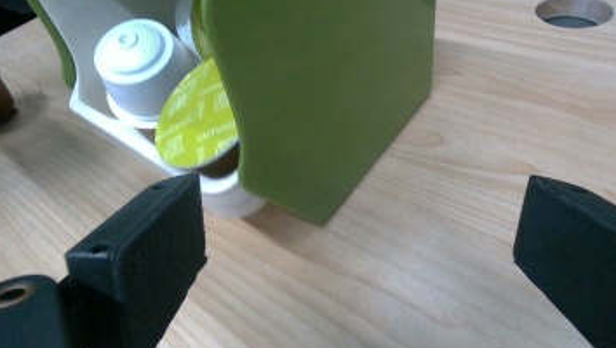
**Question:** I'd like the distance from the camera to the point at x=159, y=284. Tell me briefly.
**Answer:** Around 0.072 meters.

**Question:** Estimate the distance between the camera and the point at x=87, y=68. Tell me briefly.
**Answer:** Estimated at 0.198 meters.

**Question:** In this photo, does the point at x=145, y=284 lie less than 0.03 meters from the point the shot was taken from? Answer yes or no.
**Answer:** no

**Question:** What's the distance to the point at x=211, y=265 from the camera position? Tell me briefly.
**Answer:** That's 0.189 meters.

